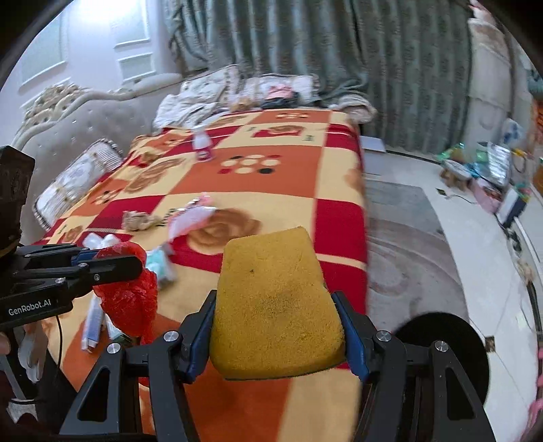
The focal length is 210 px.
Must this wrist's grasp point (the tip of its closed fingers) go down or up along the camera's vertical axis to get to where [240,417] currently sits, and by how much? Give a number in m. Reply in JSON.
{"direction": "down", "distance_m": 0.131}

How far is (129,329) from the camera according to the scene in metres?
0.13

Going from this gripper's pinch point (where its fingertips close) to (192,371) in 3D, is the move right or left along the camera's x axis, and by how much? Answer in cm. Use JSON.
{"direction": "left", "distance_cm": 2.9}

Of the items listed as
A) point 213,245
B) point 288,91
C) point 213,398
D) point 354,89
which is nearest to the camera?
point 213,398

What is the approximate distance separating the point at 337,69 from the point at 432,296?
5.707 ft

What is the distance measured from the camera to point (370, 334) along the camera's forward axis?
0.237ft

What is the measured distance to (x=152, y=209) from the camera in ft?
1.32

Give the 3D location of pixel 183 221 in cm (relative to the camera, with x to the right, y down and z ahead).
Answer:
(-14.6, -3.2, 31.7)

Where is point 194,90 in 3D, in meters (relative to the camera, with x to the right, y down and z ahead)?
(-0.742, -1.422, 1.494)

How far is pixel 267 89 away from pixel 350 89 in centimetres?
66.5

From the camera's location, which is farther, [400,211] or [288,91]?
[288,91]

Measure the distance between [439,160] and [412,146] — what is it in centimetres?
31.7

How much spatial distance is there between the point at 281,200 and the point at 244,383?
0.29 meters

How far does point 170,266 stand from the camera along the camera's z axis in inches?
10.95

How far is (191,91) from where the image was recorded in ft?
4.88

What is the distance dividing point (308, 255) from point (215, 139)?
0.72m

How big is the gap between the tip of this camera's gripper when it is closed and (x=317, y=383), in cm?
11.4

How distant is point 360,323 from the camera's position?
0.08m

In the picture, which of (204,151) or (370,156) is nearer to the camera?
(204,151)

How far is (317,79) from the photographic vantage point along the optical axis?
1.25 m

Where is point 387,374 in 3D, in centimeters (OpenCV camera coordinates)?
(3.7, 4.3, 5.0)

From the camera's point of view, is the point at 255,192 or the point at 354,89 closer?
the point at 255,192

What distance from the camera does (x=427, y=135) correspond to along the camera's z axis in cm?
145.7

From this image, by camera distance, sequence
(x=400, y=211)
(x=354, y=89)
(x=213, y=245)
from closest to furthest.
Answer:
(x=213, y=245)
(x=400, y=211)
(x=354, y=89)

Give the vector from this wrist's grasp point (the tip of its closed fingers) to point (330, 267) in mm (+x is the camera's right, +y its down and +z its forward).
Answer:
(71, -4, 129)

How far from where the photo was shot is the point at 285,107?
117.7 centimetres

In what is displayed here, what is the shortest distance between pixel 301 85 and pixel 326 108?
282mm
